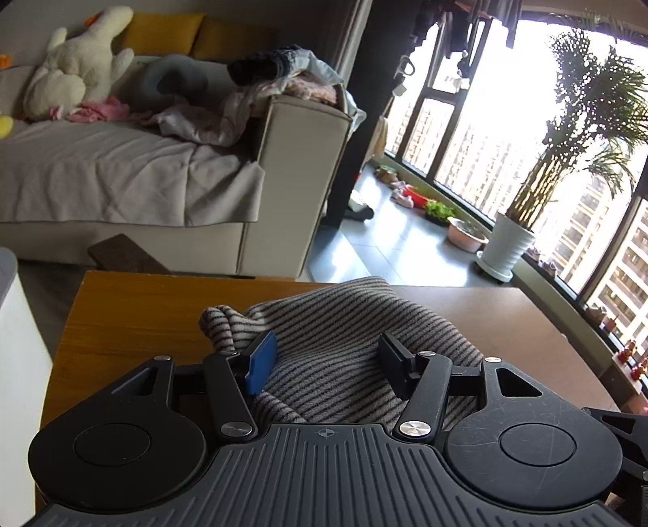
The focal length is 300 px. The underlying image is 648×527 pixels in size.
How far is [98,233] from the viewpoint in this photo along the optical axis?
695 mm

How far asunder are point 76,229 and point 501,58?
10.474 feet

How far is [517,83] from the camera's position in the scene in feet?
5.94

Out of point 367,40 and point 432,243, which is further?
point 432,243

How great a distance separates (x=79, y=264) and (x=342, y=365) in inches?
38.36

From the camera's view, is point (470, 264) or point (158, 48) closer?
point (158, 48)

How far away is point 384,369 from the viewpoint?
134 millimetres

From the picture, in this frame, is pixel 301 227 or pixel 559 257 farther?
pixel 559 257

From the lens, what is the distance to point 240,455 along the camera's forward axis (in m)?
0.05

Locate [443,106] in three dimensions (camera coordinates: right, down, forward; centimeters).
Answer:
(124.3, -171.2, 271.4)

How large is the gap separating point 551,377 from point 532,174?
6.136 feet

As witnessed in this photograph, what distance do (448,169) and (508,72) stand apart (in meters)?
1.18

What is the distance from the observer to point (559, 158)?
1.43m

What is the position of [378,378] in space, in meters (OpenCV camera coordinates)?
(0.025, 0.052, 0.138)

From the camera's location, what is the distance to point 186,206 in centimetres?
75.5

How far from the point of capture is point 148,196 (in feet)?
2.28

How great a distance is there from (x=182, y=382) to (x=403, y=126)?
3.85 metres

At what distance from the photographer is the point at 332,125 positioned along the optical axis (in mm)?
776

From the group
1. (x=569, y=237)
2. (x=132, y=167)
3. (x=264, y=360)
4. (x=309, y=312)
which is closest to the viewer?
(x=264, y=360)

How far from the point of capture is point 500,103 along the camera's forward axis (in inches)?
80.38

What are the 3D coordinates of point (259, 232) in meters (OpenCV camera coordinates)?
(-0.198, -0.109, 0.895)

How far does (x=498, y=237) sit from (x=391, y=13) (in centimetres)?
147.0

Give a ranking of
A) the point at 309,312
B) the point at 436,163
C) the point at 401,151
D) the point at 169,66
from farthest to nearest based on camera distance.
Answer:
the point at 401,151 > the point at 436,163 > the point at 169,66 > the point at 309,312
